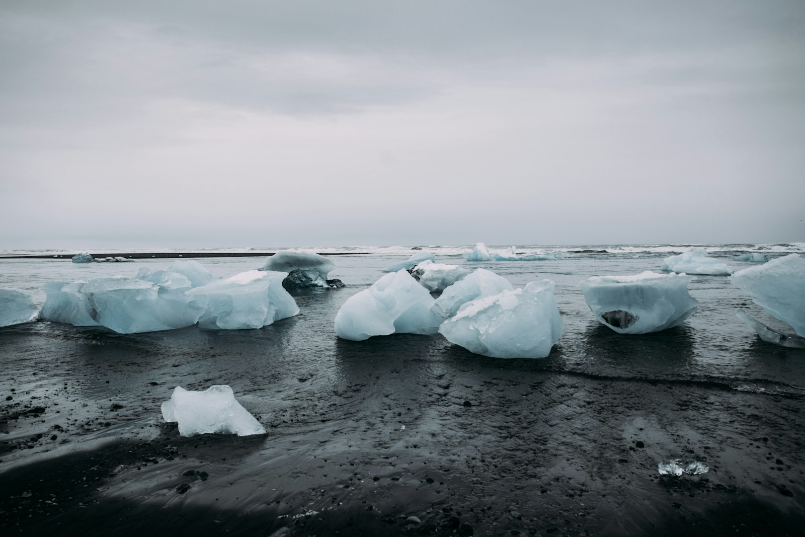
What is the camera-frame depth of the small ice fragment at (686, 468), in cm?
179.9
